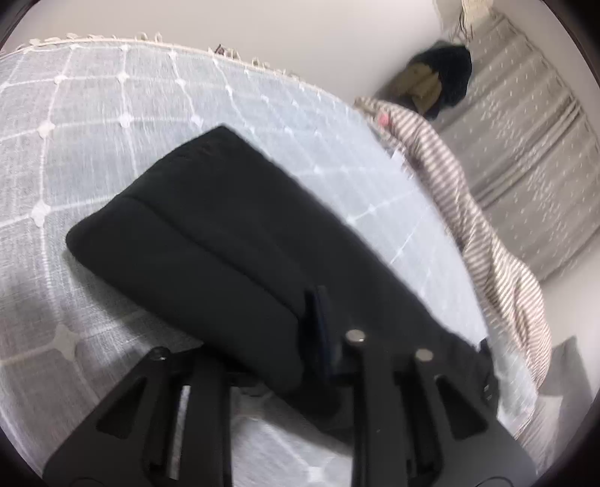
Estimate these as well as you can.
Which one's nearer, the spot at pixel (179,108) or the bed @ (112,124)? The bed @ (112,124).
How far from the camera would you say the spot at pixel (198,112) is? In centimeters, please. 19.5 cm.
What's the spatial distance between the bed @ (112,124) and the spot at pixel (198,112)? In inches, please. 3.6 in.
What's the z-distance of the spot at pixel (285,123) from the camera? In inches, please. 11.7 in.
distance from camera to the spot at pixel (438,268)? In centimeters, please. 38.6 cm.
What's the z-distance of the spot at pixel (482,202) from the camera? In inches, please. 59.3 in.
